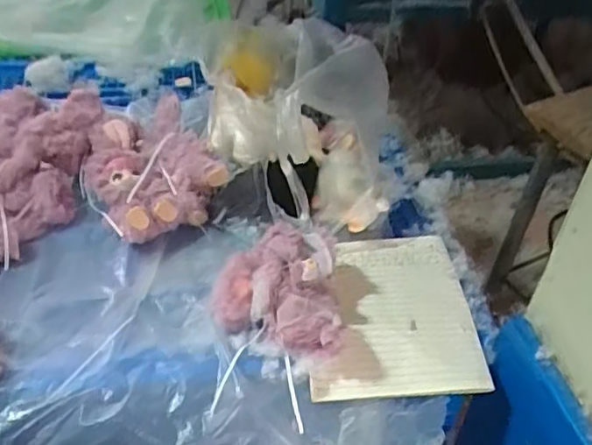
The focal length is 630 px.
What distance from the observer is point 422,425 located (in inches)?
22.72

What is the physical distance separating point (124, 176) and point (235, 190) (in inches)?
5.09

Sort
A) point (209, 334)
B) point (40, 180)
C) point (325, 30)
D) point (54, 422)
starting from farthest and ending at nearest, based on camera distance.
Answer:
point (325, 30)
point (40, 180)
point (209, 334)
point (54, 422)

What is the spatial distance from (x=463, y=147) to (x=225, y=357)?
1284 mm

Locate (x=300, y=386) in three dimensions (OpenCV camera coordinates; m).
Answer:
(0.004, 0.151, 0.578)

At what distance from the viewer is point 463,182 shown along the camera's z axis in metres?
1.696

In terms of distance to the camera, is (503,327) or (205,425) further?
(503,327)

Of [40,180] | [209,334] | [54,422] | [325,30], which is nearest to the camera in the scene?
[54,422]

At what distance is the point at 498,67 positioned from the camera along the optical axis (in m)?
1.655

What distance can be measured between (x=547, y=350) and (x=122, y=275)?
16.68 inches

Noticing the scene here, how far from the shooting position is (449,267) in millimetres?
679

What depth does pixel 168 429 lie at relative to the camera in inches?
21.87

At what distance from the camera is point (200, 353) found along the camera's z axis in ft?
1.903

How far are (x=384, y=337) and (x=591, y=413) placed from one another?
18.8 cm

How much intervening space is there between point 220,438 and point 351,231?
0.886 ft

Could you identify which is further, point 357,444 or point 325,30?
point 325,30

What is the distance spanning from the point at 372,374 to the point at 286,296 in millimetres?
108

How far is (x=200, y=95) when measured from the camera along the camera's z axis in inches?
37.19

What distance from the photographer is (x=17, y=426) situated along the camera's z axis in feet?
1.734

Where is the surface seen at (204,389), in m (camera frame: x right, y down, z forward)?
(-0.084, 0.154, 0.578)

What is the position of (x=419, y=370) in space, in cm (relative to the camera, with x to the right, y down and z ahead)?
(11.7, 14.0, 59.3)

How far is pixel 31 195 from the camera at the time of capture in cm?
67.8

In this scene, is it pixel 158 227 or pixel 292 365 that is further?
pixel 158 227
